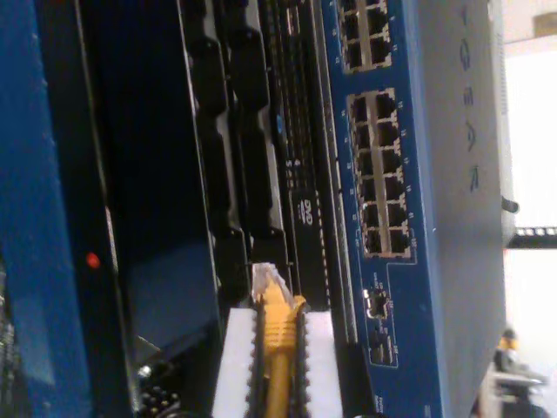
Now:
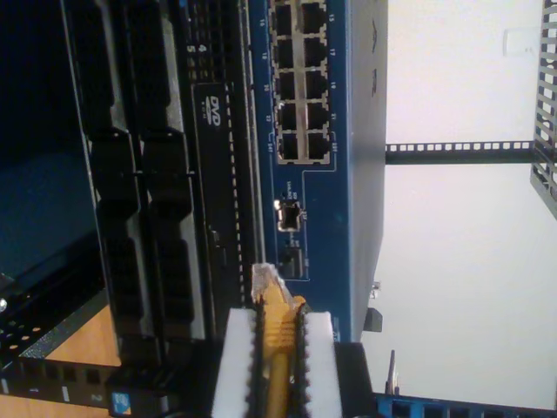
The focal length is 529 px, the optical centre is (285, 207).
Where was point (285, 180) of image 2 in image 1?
[371, 271]
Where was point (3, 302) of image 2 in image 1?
[152, 370]
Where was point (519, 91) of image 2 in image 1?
out of view
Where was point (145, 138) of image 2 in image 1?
[254, 235]
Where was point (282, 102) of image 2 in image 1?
[365, 203]
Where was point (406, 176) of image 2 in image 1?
out of view
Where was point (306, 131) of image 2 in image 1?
[388, 228]
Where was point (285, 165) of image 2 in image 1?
[371, 258]
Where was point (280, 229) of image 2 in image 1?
[369, 316]
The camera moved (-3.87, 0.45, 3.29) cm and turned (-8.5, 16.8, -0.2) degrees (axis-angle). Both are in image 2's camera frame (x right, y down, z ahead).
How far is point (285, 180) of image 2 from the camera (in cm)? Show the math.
Match in image 1: (371, 271)
Lens distortion: small
Corrected for the turn = (371, 271) rotated by (8.5, -16.8, 0.2) degrees = (214, 192)
Disparity in x = 214 - 285 = -71 px
Pixels from centre = 214 - 285 = -71 px
Depth = (focal length × move right - pixels from centre × move ahead) / disparity = (529 × (-3.87) - (-71) × 3.29) / (-71) = (-2047.23 - (-233.59)) / (-71) = -1813.64 / (-71) = 25.5 cm
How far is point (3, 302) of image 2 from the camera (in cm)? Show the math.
Match in image 1: (152, 370)
Lens distortion: small
Corrected for the turn = (152, 370) rotated by (8.5, -16.8, 0.2) degrees = (-24, 301)
Disparity in x = -24 - 3 = -27 px
Pixels from centre = -24 - 285 = -309 px
Depth = (focal length × move right - pixels from centre × move ahead) / disparity = (529 × (-3.87) - (-309) × 3.29) / (-27) = (-2047.23 - (-1016.61)) / (-27) = -1030.62 / (-27) = 38.2 cm
